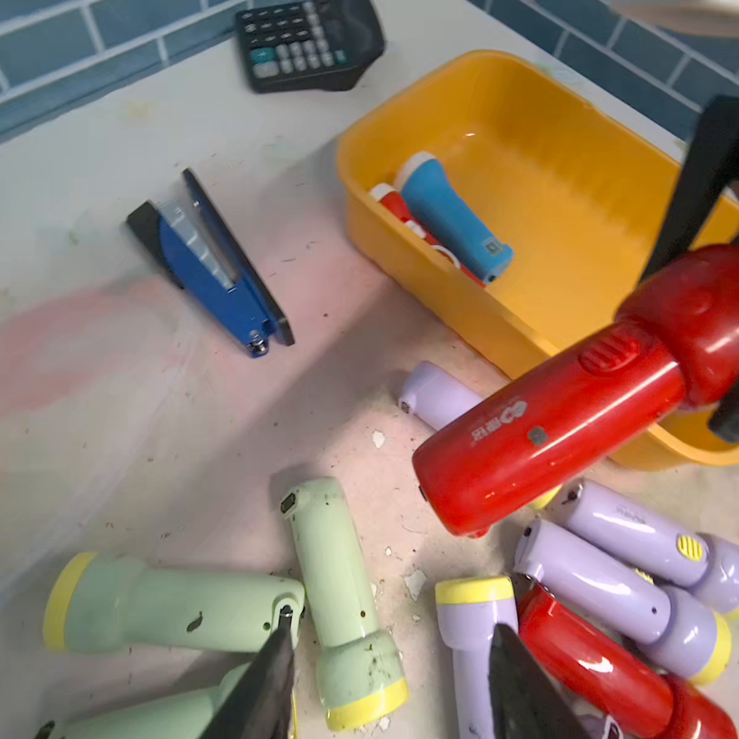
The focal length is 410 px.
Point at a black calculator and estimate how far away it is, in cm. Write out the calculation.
Pixel: (307, 44)
Edge pixels: (239, 47), (384, 43)
Size in pixels = √((384 - 239)² + (47 - 43)²) = 145 px
True size ≈ 14.8 cm
Depth = focal length · true size / size in pixels = 410 · 14.8 / 145 = 41.8 cm
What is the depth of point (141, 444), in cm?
27.2
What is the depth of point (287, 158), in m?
0.392
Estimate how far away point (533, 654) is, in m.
0.236
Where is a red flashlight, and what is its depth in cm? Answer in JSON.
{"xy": [701, 316], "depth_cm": 12.0}
